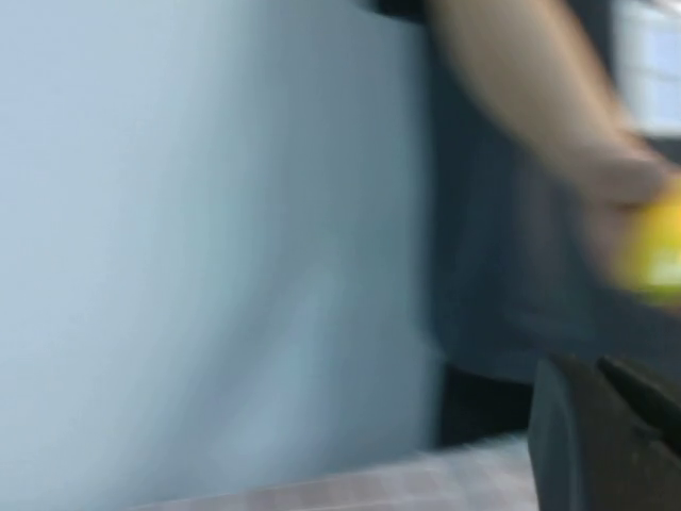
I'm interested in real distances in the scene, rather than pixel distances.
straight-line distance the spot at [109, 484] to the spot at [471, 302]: 402 mm
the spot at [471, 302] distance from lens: 672 mm
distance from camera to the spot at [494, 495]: 565 mm
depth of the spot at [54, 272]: 568 mm
